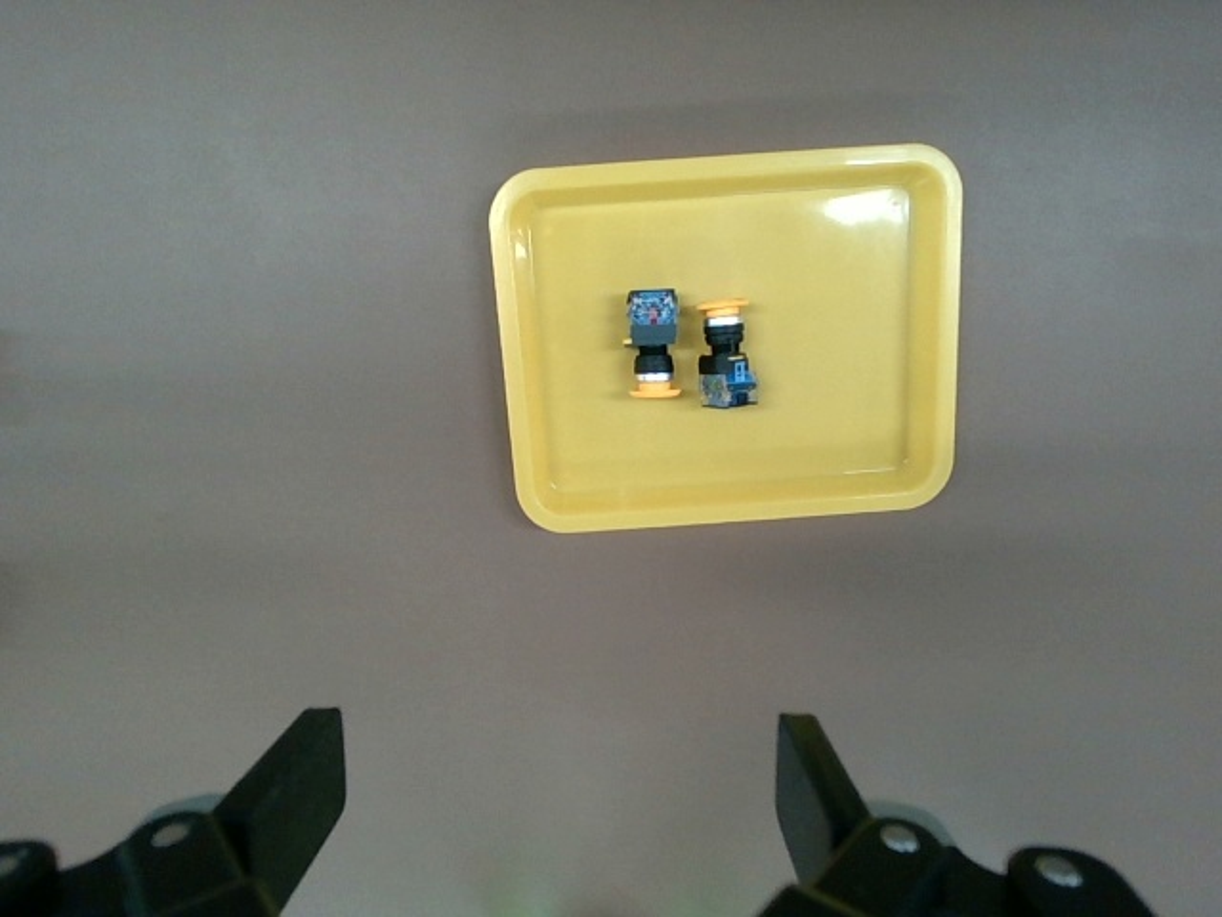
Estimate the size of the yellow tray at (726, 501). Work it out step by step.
Physical size ≈ 33.2 cm
Edge pixels: (503, 354), (958, 322)
Size in the image = √((958 − 503)² + (354 − 322)²) = 456 px
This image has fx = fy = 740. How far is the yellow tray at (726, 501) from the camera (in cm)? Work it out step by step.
Distance from the camera = focal length × physical size / size in the image = 740 × 33.2 / 456 = 53.9 cm
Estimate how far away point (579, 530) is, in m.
0.571
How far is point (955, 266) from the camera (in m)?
0.526
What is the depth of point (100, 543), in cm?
59.2
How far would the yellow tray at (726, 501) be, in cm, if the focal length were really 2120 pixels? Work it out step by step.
Distance from the camera = focal length × physical size / size in the image = 2120 × 33.2 / 456 = 154.4 cm
